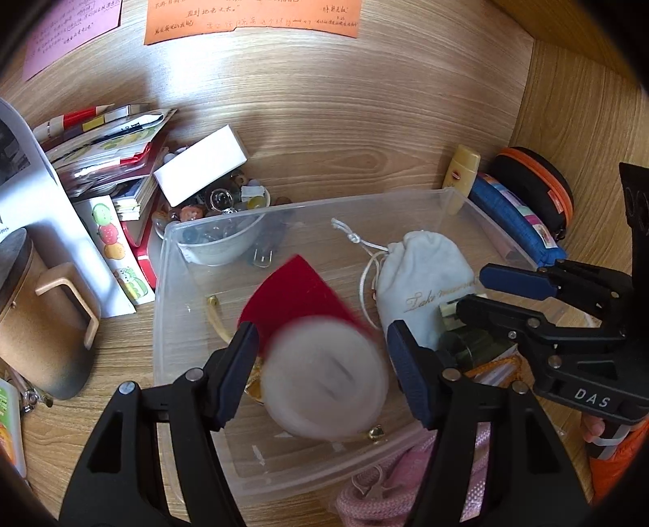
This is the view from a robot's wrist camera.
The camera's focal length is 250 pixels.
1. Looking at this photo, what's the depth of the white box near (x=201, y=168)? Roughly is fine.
16 centimeters.
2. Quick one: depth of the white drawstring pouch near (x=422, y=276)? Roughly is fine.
17 centimeters.
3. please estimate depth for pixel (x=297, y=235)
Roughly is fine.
19 centimeters.
